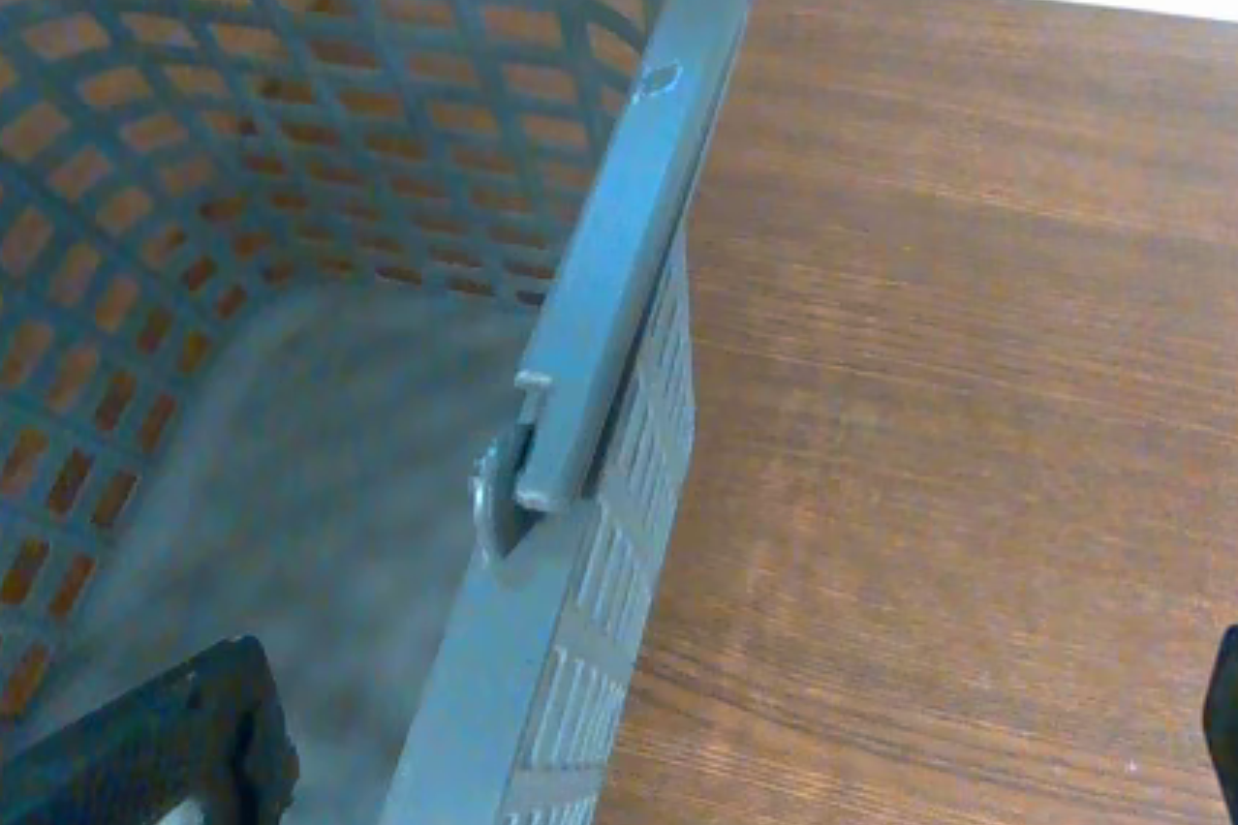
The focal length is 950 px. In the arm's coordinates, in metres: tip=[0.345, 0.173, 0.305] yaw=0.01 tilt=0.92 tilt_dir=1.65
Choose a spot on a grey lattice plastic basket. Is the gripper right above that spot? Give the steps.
Grey lattice plastic basket: pixel (239, 62)
Where the gripper would land: (820, 788)
Gap right in the picture ~ -0.198 m
Gap up in the picture ~ 0.230 m
Picture right, in the arm's axes = (cos(yaw), sin(yaw)) = (cos(0.01), sin(0.01)) = (1.000, 0.010)
Picture up, in the arm's axes = (-sin(yaw), cos(yaw)) = (-0.010, 1.000)
Move = gap right * picture right + gap up * picture up = -0.198 * (1.000, 0.010) + 0.230 * (-0.010, 1.000) = (-0.200, 0.228) m
New position = tip + move = (0.345, 0.173) + (-0.200, 0.228) = (0.145, 0.401) m
Length of the move = sqrt((-0.200)**2 + 0.228**2) = 0.303 m
Lined up (within 0.02 m)? 0.303 >= 0.02, so no
